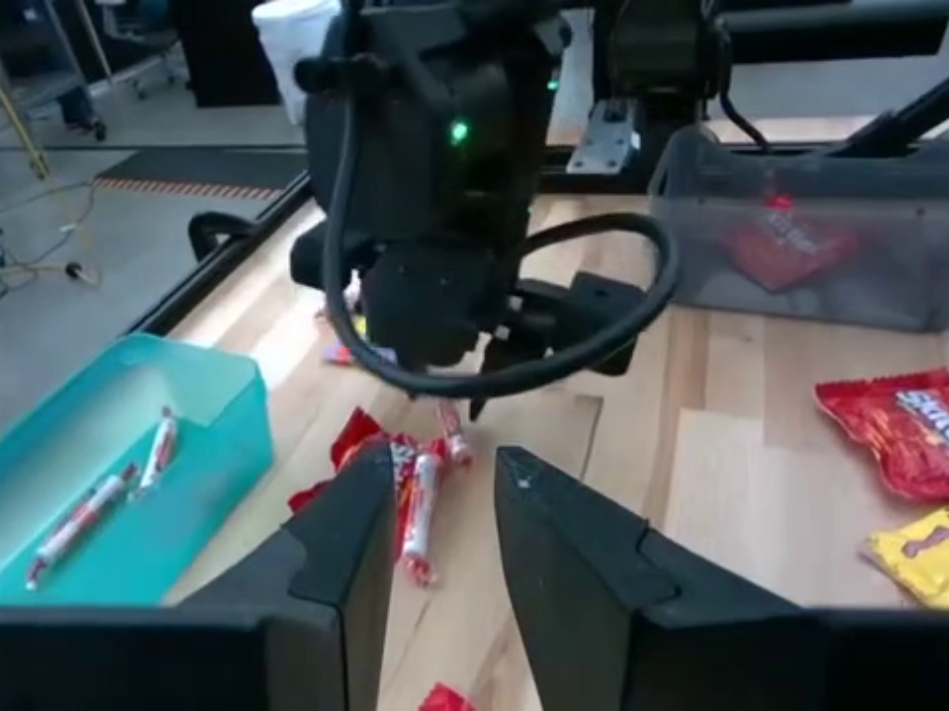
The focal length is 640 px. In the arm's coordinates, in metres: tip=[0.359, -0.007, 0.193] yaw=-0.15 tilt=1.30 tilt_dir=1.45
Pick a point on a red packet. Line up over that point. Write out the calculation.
Red packet: pixel (942, 445)
Spot straight below the gripper: below the image
Error right in the image ≈ 0.245 m
Error up in the image ≈ 0.153 m
Image right, in the arm's axes = (cos(yaw), sin(yaw)) = (cos(-0.15), sin(-0.15)) = (0.989, -0.149)
Image up, in the arm's axes = (-sin(yaw), cos(yaw)) = (0.149, 0.989)
Move = error right × image right + error up × image up = 0.245 × (0.989, -0.149) + 0.153 × (0.149, 0.989) = (0.265, 0.115) m
Goal = tip + move = (0.359, -0.007) + (0.265, 0.115) = (0.624, 0.108) m
Length of the move = √(0.265² + 0.115²) = 0.289 m
Lined up already (within 0.02 m)? 0.289 ≥ 0.02, so no
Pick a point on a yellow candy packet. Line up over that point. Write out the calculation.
Yellow candy packet: pixel (946, 555)
Spot straight below the gripper: below the image
Error right in the image ≈ 0.205 m
Error up in the image ≈ 0.093 m
Image right, in the arm's axes = (cos(yaw), sin(yaw)) = (cos(-0.15), sin(-0.15)) = (0.989, -0.149)
Image up, in the arm's axes = (-sin(yaw), cos(yaw)) = (0.149, 0.989)
Move = error right × image right + error up × image up = 0.205 × (0.989, -0.149) + 0.093 × (0.149, 0.989) = (0.217, 0.061) m
Goal = tip + move = (0.359, -0.007) + (0.217, 0.061) = (0.576, 0.054) m
Length of the move = √(0.217² + 0.061²) = 0.225 m
Lined up already (within 0.02 m)? 0.225 ≥ 0.02, so no
